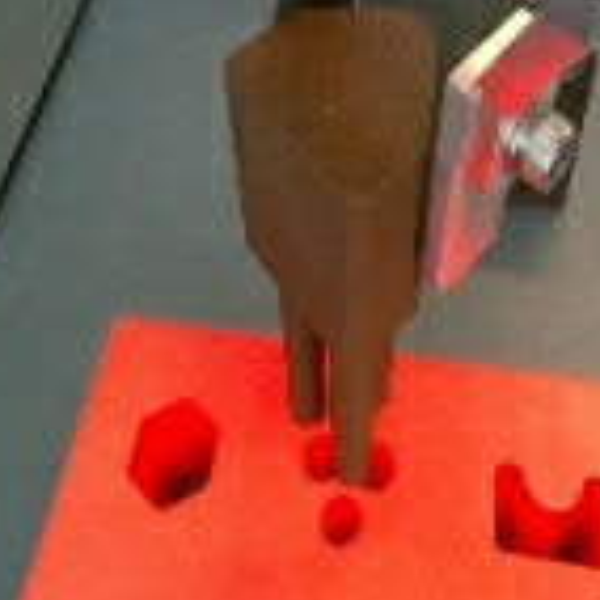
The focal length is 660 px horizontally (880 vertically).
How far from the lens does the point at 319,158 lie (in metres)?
0.117

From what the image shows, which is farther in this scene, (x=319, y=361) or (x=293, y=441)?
(x=293, y=441)

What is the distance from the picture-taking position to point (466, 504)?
9.26 inches

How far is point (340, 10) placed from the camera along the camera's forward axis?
134mm

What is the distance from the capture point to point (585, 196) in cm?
36.1

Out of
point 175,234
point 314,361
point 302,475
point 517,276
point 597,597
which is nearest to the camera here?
point 314,361

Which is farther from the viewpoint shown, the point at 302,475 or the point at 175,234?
the point at 175,234

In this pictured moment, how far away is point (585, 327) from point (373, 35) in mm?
236

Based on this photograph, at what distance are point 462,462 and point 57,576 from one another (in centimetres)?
14.9

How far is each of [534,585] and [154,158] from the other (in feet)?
0.942

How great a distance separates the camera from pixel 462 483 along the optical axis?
0.784 feet

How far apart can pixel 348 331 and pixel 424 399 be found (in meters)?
0.129

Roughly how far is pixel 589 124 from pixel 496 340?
0.135 metres

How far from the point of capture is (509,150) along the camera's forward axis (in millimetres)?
104

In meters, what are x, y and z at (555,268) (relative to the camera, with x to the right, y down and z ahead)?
(0.134, -0.012, 0.341)

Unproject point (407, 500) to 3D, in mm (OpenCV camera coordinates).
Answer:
(39, 55, 238)

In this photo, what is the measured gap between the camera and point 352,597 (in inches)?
8.83

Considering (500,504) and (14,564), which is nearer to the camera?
(500,504)

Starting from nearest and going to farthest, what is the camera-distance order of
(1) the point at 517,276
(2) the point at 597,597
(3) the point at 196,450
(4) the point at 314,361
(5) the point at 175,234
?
(4) the point at 314,361 → (2) the point at 597,597 → (3) the point at 196,450 → (1) the point at 517,276 → (5) the point at 175,234

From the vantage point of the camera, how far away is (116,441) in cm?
26.2

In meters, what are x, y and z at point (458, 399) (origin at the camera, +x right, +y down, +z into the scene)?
(0.062, 0.029, 0.255)

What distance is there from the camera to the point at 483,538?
0.750ft

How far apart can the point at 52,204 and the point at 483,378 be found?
26.8cm
